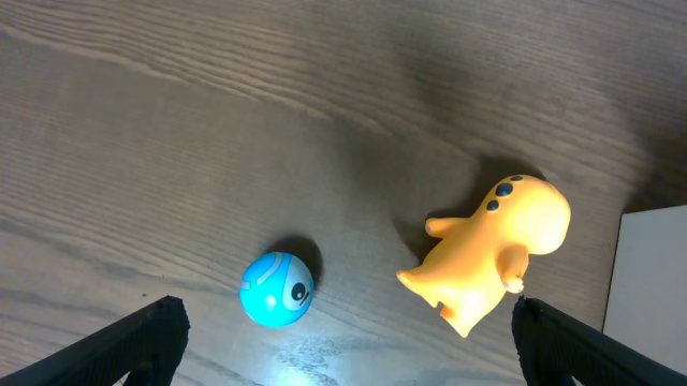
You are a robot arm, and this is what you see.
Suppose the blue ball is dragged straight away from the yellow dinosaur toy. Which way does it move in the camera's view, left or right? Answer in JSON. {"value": "left"}
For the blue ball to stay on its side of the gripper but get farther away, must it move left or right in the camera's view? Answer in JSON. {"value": "left"}
